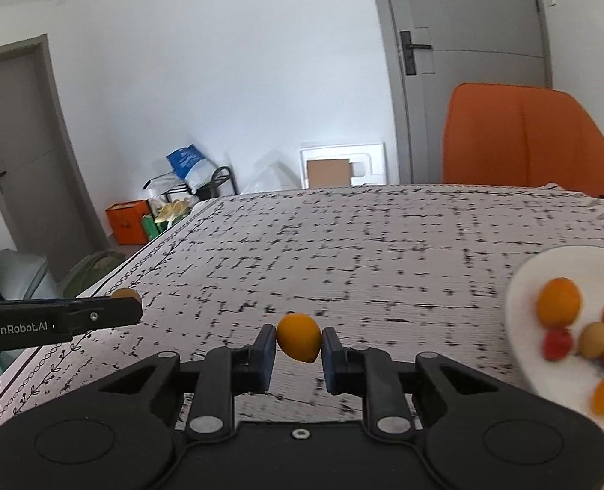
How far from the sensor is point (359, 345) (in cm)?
22.7

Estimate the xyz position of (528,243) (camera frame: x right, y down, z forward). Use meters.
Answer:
(0.248, -0.004, 0.286)

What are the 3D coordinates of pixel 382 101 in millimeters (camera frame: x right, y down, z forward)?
(413, -746, 1497)

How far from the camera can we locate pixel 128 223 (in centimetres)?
229.0

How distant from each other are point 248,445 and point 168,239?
46.6cm

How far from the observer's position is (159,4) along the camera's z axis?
4.850 ft

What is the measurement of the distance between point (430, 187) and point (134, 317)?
1.446ft

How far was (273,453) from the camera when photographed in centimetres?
4.8

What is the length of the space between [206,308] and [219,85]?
1794 millimetres

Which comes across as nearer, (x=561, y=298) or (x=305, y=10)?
(x=561, y=298)

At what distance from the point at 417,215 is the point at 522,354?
26.0cm

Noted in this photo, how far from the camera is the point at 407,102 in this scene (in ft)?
4.773

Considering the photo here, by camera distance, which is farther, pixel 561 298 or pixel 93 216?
pixel 93 216

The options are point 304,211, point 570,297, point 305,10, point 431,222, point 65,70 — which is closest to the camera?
point 570,297

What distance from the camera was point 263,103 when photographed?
1705mm

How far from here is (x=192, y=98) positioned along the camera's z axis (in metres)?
1.804

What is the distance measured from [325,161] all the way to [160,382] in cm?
172.5

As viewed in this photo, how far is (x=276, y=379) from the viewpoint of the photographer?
214 millimetres

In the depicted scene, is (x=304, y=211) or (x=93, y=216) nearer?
(x=304, y=211)

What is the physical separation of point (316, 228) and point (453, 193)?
0.701ft

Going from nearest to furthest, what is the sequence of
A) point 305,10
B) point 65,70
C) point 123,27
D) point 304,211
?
point 304,211
point 305,10
point 123,27
point 65,70

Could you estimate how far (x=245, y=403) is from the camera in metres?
0.198

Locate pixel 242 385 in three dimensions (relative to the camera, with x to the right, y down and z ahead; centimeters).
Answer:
(-1.8, 4.2, 8.9)
